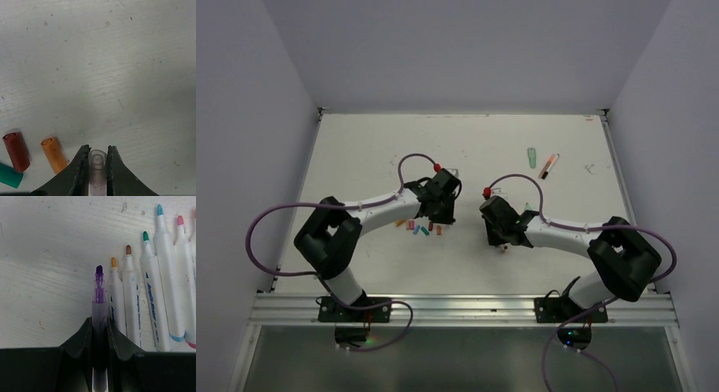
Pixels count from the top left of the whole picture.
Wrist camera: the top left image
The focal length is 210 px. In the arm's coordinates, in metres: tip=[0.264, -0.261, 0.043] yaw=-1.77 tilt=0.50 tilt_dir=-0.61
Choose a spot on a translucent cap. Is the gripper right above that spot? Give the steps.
Translucent cap: at (97, 173)
Going straight down, the gripper lands at: (96, 128)
Offset right in the picture ≈ -0.008 m
Offset up in the picture ≈ -0.002 m
Picture right, in the arm's axes = (cos(yaw), sin(yaw)) = (cos(-1.77), sin(-1.77)) = (-0.198, -0.980)
Picture up, in the arm's axes = (-sin(yaw), cos(yaw)) = (0.980, -0.198)
Move = offset right * picture right + offset up * picture up = -0.008 * (-0.198, -0.980) + (-0.002) * (0.980, -0.198) = (0.000, 0.008) m
New position = tip + move = (0.264, -0.261) + (0.000, 0.008) = (0.264, -0.253) m
Length of the move = sqrt(0.000^2 + 0.008^2) = 0.008 m
Lined up (within 0.02 m)? 0.008 < 0.02, so yes
